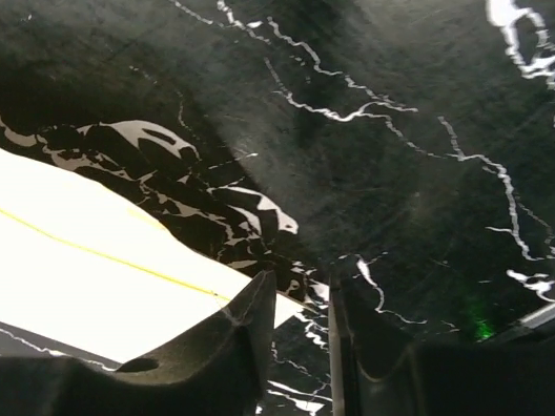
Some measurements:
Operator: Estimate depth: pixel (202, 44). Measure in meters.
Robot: 0.140 m.
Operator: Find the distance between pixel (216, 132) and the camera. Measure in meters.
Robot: 0.160 m.
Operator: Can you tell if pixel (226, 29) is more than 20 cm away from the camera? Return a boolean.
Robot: False
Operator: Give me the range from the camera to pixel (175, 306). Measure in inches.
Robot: 9.0 in.
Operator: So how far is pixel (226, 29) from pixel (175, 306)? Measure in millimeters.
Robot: 141 mm.
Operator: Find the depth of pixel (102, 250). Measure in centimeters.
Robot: 20.4 cm.
